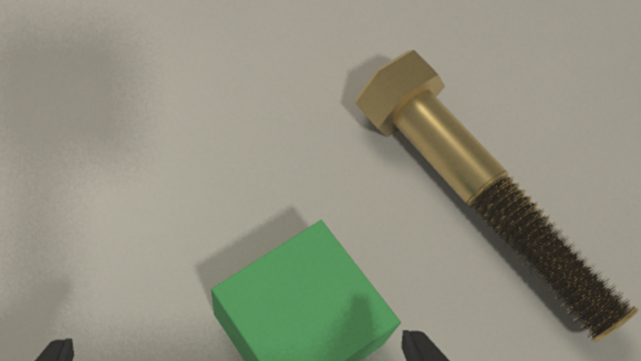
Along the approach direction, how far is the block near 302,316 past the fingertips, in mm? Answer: 26mm
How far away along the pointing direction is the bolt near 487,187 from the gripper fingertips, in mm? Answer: 61mm
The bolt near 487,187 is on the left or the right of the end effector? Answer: right
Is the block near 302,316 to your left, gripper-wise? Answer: nope
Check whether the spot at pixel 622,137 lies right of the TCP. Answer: yep
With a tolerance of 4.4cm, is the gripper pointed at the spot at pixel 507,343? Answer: nope
